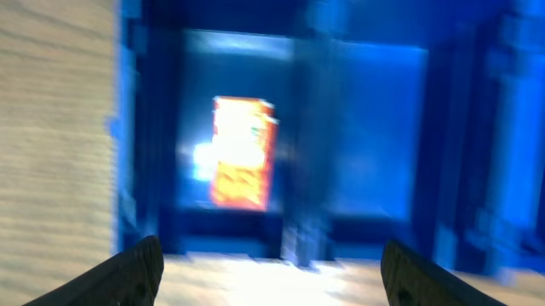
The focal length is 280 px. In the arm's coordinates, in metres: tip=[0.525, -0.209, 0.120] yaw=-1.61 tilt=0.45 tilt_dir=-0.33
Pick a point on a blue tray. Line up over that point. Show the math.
Blue tray: at (375, 127)
Spot straight below the gripper: (258, 205)
Gap right in the picture ≈ 0.093 m
Gap up in the picture ≈ 0.052 m
Picture right, in the arm's axes = (cos(yaw), sin(yaw)) = (cos(-1.61), sin(-1.61)) = (-0.039, -0.999)
Picture up, in the arm's axes = (-sin(yaw), cos(yaw)) = (0.999, -0.039)
Move = gap right × picture right + gap up × picture up = 0.093 × (-0.039, -0.999) + 0.052 × (0.999, -0.039) = (0.048, -0.095) m
New position = tip + move = (0.525, -0.209) + (0.048, -0.095) = (0.573, -0.304) m
Length of the move = √(0.048² + (-0.095)²) = 0.106 m
Lined up to begin with (within 0.02 m)? 0.106 ≥ 0.02, so no
